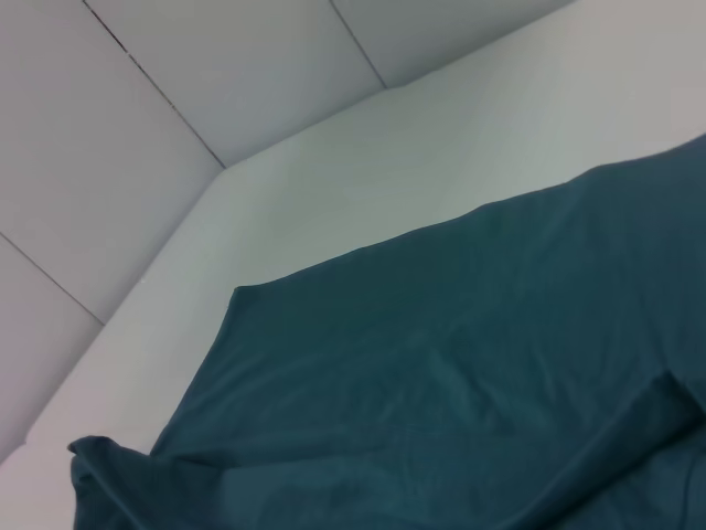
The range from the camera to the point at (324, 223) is 78.4 cm.
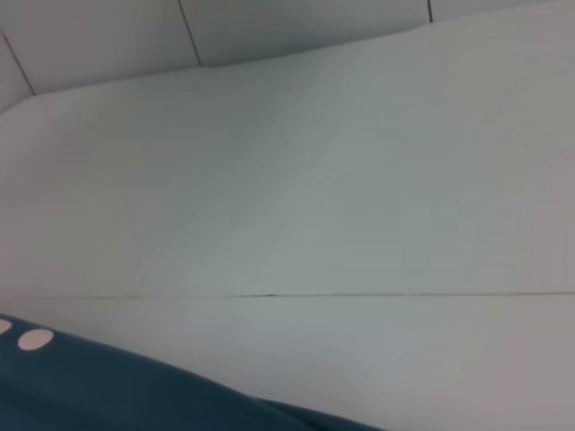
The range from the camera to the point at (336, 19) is 81.7 cm.
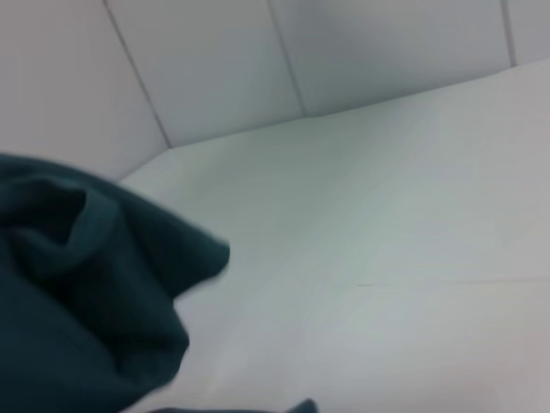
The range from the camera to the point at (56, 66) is 103.9 cm.
